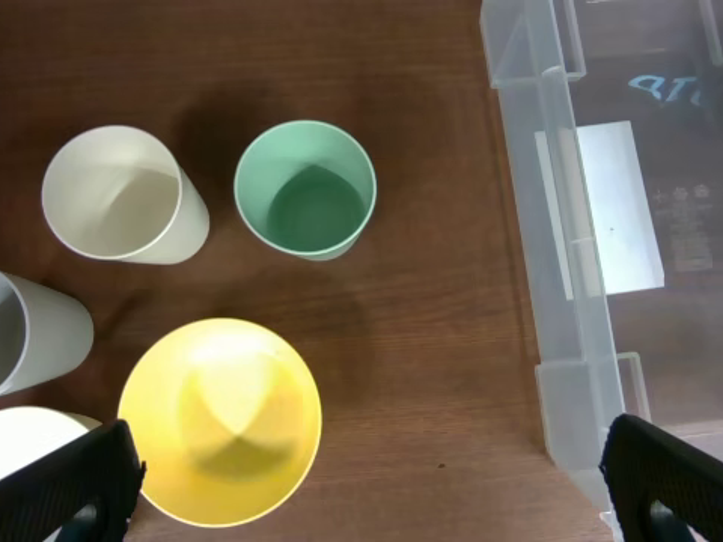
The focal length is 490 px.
Between the spot at pixel (59, 160) and the spot at pixel (637, 155), the one lying at greater depth is the spot at pixel (637, 155).
The image puts the spot at pixel (176, 229) at a depth of 11 inches.
Looking through the camera, the spot at pixel (523, 395) is about 13 inches away.
The camera depth at the spot at pixel (496, 33) is 14 inches.
In camera coordinates, the spot at pixel (436, 380) has a depth of 13 inches.
The distance from the camera to the spot at pixel (461, 375) is 13 inches.
Between the spot at pixel (523, 395) and the spot at pixel (637, 155), the distance is 8 inches.
